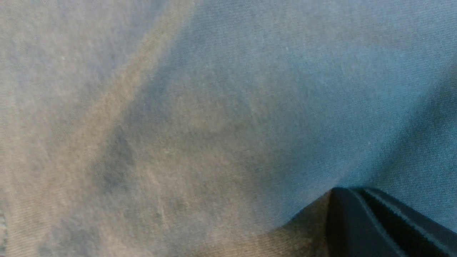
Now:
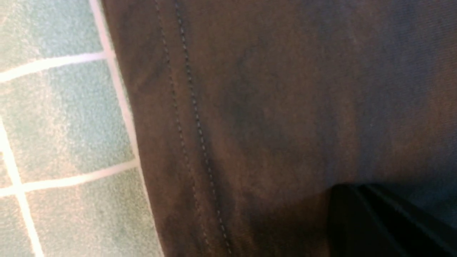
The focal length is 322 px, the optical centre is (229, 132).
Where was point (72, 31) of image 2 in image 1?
out of view
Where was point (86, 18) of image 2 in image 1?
out of view
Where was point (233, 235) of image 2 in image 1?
out of view
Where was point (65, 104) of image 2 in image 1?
out of view
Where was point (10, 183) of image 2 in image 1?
out of view
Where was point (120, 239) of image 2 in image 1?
out of view
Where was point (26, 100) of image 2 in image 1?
out of view
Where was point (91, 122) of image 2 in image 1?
out of view
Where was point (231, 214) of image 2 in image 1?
out of view
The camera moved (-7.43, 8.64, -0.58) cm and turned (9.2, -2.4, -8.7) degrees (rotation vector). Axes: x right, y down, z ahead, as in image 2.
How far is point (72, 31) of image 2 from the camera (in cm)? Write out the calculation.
In image 1: out of view, so can't triangulate
Depth ≈ 10.6 cm
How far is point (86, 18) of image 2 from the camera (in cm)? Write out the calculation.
In image 1: out of view, so can't triangulate
Depth ≈ 10.6 cm
